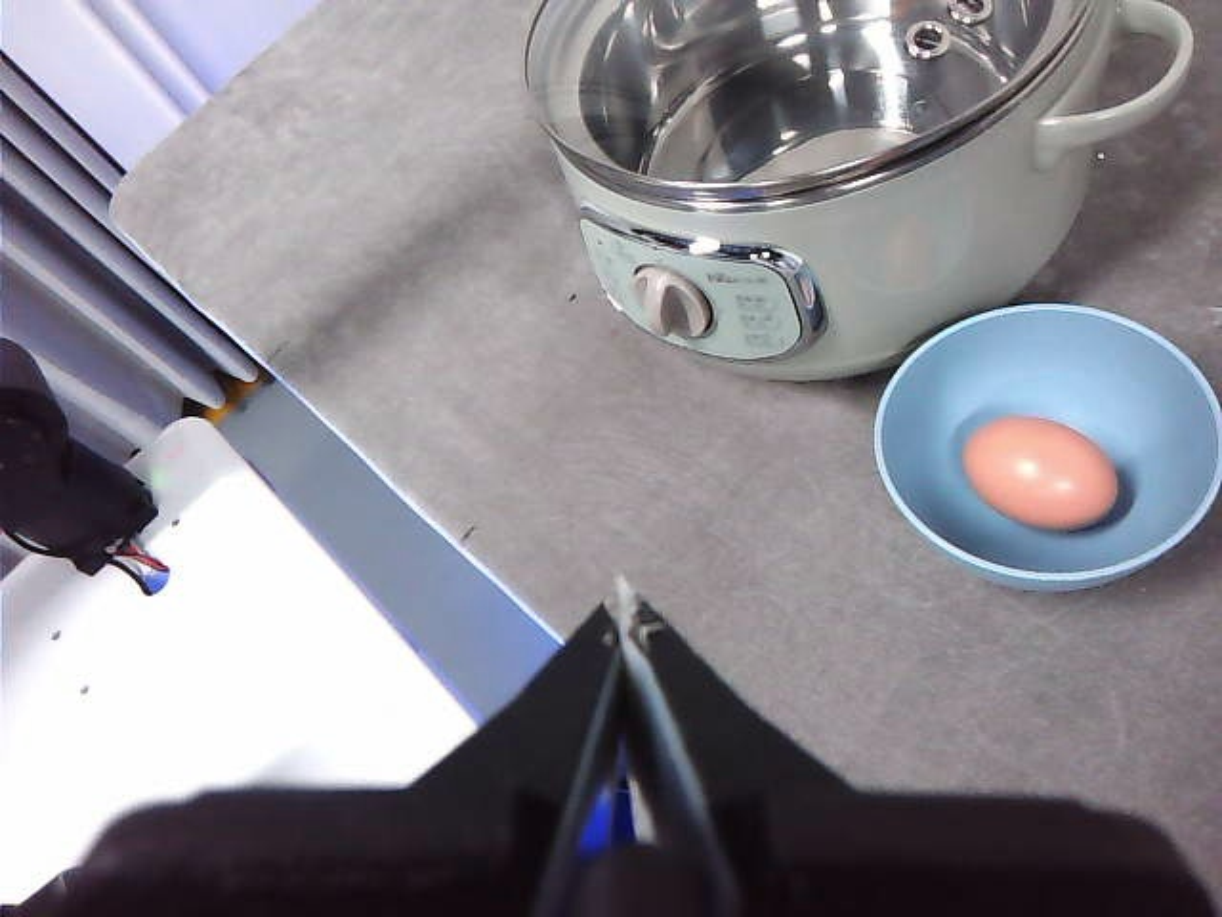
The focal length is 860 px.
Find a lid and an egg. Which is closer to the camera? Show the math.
Lid: at (680, 100), depth ≈ 45.7 cm
Egg: at (1045, 476), depth ≈ 34.1 cm
Comparison: 34.1 < 45.7
Closer: egg
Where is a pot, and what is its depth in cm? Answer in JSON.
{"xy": [812, 182], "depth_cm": 31.2}
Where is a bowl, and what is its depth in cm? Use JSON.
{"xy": [1079, 367], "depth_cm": 36.0}
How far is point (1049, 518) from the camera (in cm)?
34.3
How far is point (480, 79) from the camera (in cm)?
65.4
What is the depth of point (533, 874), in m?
0.065
